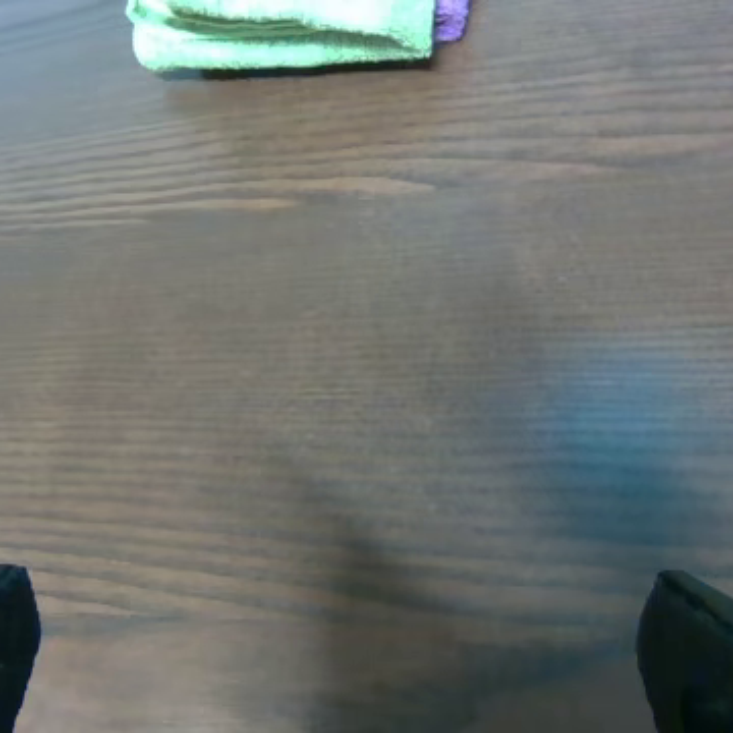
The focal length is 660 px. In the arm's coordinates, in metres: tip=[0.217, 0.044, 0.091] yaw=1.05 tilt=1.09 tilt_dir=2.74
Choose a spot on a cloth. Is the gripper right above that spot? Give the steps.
Cloth: pixel (196, 33)
Spot straight below the gripper: (407, 708)
Gap right in the picture ≈ -0.090 m
Gap up in the picture ≈ 0.317 m
Picture right, in the arm's axes = (cos(yaw), sin(yaw)) = (cos(1.05), sin(1.05)) = (0.498, 0.867)
Picture up, in the arm's axes = (-sin(yaw), cos(yaw)) = (-0.867, 0.498)
Move = gap right * picture right + gap up * picture up = -0.090 * (0.498, 0.867) + 0.317 * (-0.867, 0.498) = (-0.320, 0.080) m
New position = tip + move = (0.217, 0.044) + (-0.320, 0.080) = (-0.103, 0.124) m
Distance to move = sqrt((-0.320)^2 + 0.080^2) = 0.330 m
Lined up (within 0.02 m)? 0.330 >= 0.02, so no
